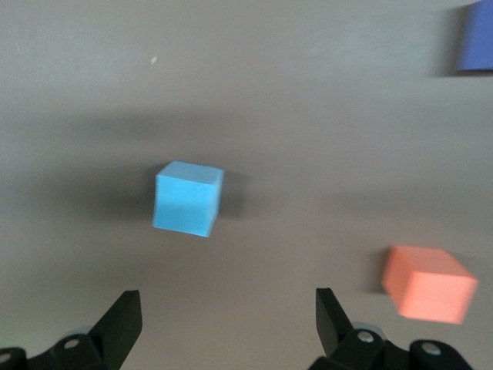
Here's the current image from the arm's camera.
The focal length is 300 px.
Input: Suppose an object were set at the exact midpoint of the blue block located at (x=187, y=186) and the orange block located at (x=428, y=285). Would it show up left of the blue block located at (x=187, y=186) in the image?
Output: No.
Input: If I drag the blue block located at (x=187, y=186) straight away from the orange block located at (x=428, y=285), which way does it move in the image, right or left?
Output: Left.
Input: If fog creeps into the image from the top edge, which of the blue block located at (x=187, y=186) or the orange block located at (x=428, y=285) is swallowed first?
Output: The blue block.
